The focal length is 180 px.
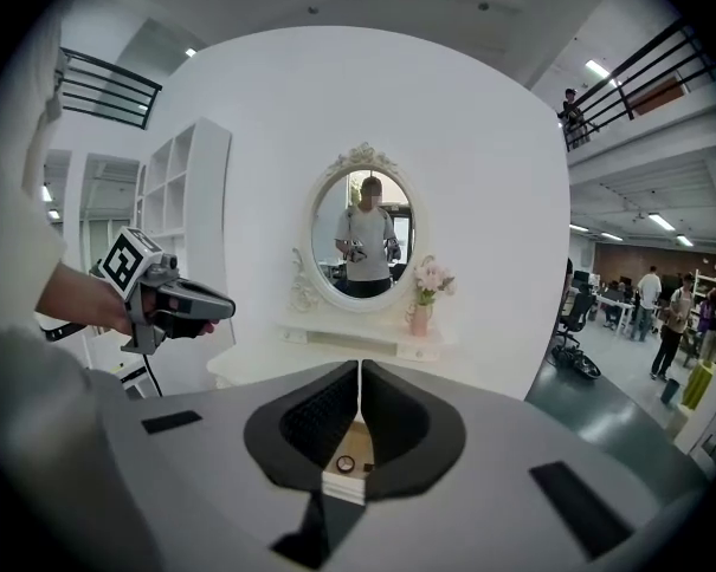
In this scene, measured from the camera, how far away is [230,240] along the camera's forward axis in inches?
35.45

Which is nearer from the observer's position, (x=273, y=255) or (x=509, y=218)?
(x=509, y=218)

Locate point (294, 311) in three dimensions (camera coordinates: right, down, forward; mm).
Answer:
(-310, 125, 846)

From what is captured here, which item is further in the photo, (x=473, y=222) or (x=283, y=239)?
(x=283, y=239)

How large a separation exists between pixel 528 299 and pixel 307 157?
1.200 metres

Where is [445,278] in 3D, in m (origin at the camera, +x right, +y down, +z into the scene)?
(0.287, -0.024, 0.550)

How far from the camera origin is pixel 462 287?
674 mm

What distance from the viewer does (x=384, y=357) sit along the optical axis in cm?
67.9

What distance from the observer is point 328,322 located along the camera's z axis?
30.30 inches

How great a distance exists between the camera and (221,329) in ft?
3.213

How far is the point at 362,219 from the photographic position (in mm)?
734

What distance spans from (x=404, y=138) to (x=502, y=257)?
63.6 centimetres

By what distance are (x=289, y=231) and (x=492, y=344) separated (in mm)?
1089

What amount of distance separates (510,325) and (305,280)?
38.25 inches

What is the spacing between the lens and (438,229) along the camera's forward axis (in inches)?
25.41

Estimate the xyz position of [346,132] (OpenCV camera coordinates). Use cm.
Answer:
(-5.6, -66.2, 62.8)

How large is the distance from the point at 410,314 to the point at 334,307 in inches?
13.16

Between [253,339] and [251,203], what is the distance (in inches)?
26.99

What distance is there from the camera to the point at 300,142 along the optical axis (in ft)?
2.246

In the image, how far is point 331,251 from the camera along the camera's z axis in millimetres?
794
